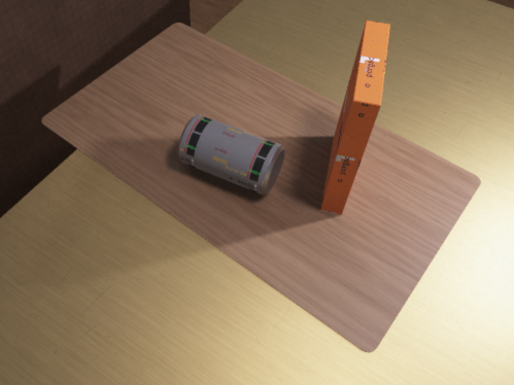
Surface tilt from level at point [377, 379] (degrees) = 0°
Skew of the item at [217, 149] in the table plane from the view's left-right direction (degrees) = 24°
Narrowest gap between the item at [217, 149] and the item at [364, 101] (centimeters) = 5.8 cm
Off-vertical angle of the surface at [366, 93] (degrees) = 90°
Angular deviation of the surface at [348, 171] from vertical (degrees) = 0°
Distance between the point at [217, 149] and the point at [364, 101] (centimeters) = 19.6 cm
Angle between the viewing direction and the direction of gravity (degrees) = 36°
